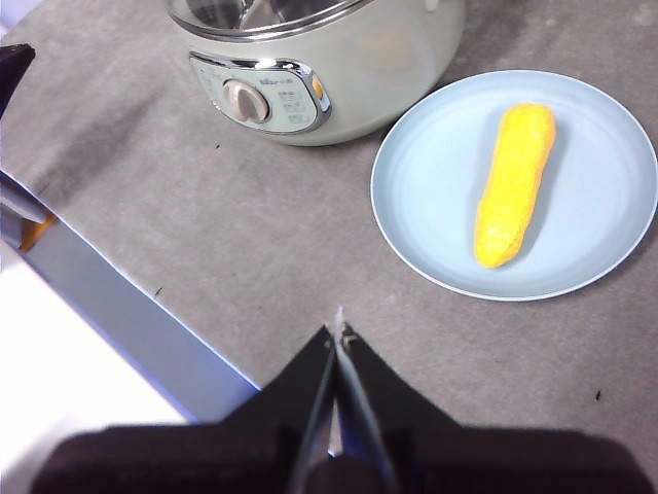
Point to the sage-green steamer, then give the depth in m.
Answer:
(391, 62), 0.346 m

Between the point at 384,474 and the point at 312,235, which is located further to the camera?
the point at 312,235

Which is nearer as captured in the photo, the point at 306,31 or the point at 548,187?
the point at 306,31

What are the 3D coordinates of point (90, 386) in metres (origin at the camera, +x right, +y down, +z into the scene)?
(-0.214, 0.122, 0.405)

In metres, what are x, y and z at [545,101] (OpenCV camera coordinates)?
(0.168, -0.116, 0.375)

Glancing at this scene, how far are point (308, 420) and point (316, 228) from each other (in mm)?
318

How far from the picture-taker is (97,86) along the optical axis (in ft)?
1.874

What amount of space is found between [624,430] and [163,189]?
0.426 m

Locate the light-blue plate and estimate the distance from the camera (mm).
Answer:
(422, 197), 375 mm

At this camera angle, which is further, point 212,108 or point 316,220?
point 212,108

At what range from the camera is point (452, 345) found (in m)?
0.323

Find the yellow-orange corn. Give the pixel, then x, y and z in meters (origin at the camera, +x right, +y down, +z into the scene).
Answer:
[514, 180], at (0.124, -0.046, 0.326)

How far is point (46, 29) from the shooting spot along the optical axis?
26.27 inches

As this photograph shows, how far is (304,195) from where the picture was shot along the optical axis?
415 millimetres

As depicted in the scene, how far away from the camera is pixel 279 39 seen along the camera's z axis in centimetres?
31.4

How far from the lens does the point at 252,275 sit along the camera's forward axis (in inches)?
15.48

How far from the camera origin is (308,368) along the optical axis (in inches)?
3.96

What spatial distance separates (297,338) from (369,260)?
3.25 inches

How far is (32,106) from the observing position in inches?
23.23

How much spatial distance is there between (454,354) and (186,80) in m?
0.420
